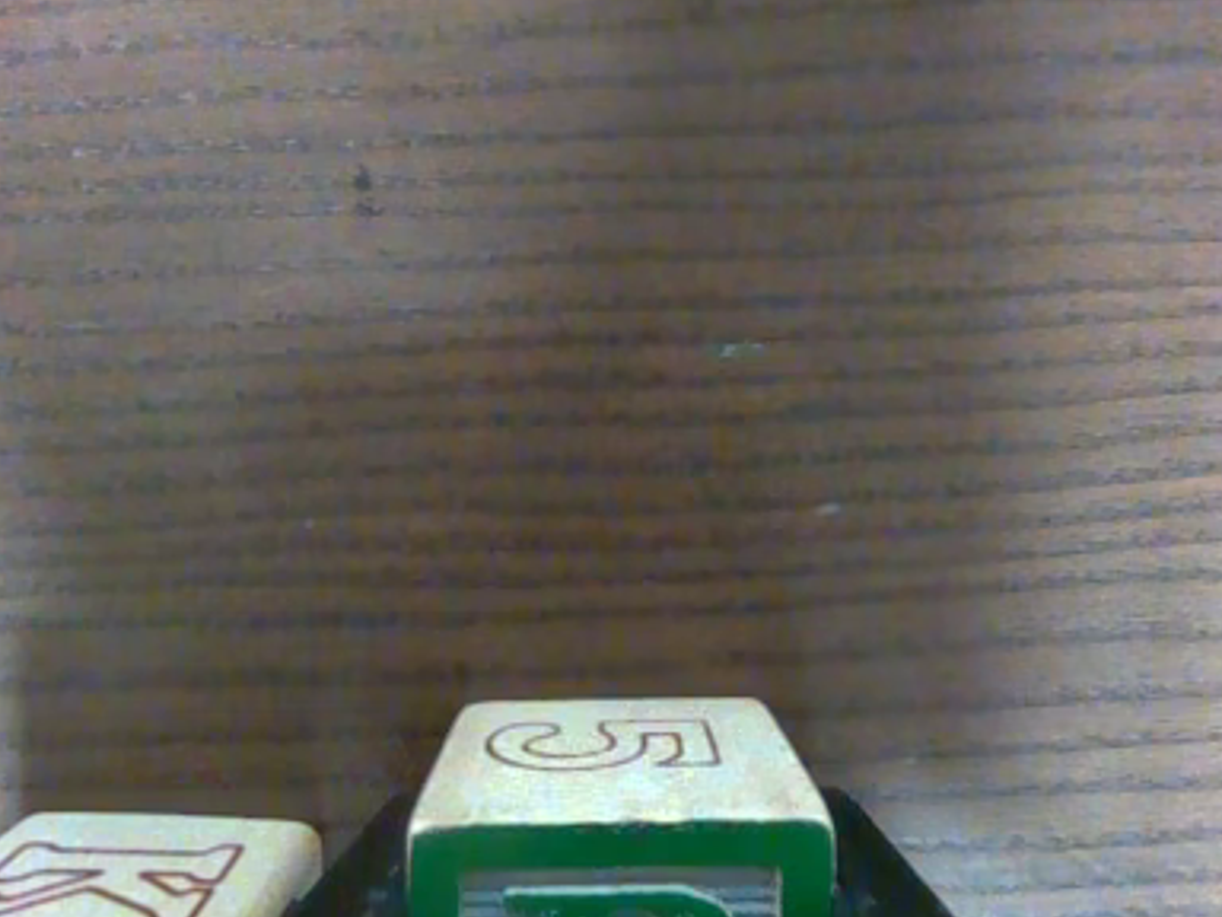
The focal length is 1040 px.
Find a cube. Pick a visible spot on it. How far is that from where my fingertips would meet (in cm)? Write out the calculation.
Where the fingertips would meet: pixel (589, 857), depth ≈ 9.5 cm
Cube: pixel (615, 826), depth ≈ 7.1 cm
Ahead = object depth - fingertip depth = 7.1 - 9.5 = -2.4 cm
Right of the fingertips ≈ 0.2 cm
Down from the fingertips ≈ -1.1 cm
Total distance = sqrt(ahead^2 + right^2 + down^2) = sqrt((-2.4)^2 + 0.2^2 + (-1.1)^2) = 2.6 cm
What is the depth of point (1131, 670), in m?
0.103
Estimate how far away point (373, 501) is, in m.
0.099
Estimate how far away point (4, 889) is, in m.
0.083
